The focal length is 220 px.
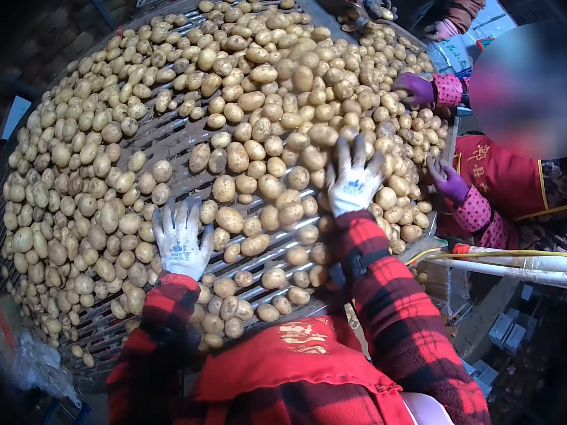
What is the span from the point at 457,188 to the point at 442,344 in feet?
1.33

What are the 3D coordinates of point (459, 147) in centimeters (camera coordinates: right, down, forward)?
(58.4, -23.4, 53.0)

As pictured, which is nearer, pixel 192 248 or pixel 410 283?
pixel 410 283

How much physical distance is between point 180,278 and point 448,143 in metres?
0.85

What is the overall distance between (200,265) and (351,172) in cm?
34.2

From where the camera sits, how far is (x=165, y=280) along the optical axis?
340 mm

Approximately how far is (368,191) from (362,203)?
2.7 cm

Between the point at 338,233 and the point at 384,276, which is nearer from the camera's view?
the point at 384,276

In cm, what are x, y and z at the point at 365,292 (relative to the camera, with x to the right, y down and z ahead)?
(13.7, 13.4, 33.0)

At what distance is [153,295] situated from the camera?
32.3 centimetres

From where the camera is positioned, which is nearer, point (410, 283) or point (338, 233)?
point (410, 283)

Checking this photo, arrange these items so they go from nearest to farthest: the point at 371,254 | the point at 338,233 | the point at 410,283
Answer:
the point at 410,283, the point at 371,254, the point at 338,233

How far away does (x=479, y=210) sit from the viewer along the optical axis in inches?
14.58

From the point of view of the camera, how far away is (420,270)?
0.71m

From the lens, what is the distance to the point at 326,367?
0.581 ft

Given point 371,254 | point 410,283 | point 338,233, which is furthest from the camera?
point 338,233

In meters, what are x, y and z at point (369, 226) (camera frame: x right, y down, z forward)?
(0.156, 0.023, 0.371)

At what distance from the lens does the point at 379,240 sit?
0.36m

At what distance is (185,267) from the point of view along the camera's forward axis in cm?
36.7

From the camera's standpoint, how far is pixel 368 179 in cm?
41.2

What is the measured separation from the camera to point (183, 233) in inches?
15.00

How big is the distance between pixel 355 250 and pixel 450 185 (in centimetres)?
32.5

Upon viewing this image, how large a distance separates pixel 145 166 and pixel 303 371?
50.2cm
